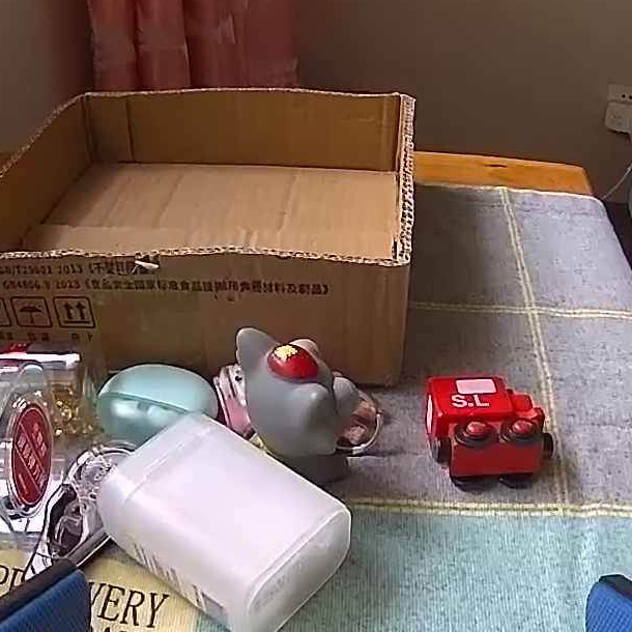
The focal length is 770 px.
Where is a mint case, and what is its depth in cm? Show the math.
Pixel: (150, 398)
Endpoints: (97, 418), (207, 382)
Size in the image = √((207 - 97)² + (418 - 382)²) = 116 px
Real size ≈ 5.7 cm
Depth = focal length × real size / size in the image = 770 × 5.7 / 116 = 37.8 cm
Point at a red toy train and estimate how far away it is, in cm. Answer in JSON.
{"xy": [487, 429], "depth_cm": 33.5}
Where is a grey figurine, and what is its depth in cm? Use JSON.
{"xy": [293, 393], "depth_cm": 29.9}
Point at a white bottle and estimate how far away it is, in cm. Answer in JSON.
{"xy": [226, 527], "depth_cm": 27.9}
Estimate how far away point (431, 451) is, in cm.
36.5
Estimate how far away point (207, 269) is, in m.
0.351
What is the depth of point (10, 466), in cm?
28.7
